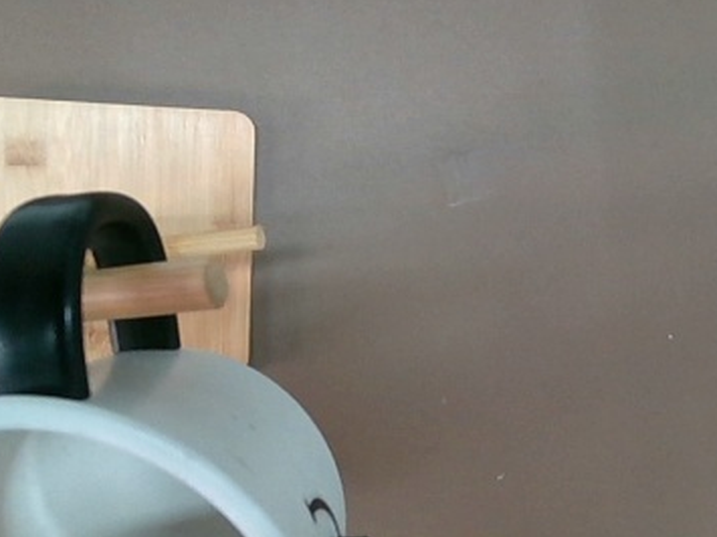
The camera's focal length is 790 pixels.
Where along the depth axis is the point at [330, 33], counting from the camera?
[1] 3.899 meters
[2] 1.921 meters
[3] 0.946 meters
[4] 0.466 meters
4
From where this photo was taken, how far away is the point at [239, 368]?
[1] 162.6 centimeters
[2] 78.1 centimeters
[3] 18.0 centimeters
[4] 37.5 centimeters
3
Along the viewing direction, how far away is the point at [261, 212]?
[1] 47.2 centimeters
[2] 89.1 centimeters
1
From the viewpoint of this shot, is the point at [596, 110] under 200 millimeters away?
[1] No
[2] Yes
1
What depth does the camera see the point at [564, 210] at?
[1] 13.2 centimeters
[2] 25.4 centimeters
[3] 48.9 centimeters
3
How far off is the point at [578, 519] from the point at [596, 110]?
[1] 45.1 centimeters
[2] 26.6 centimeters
2
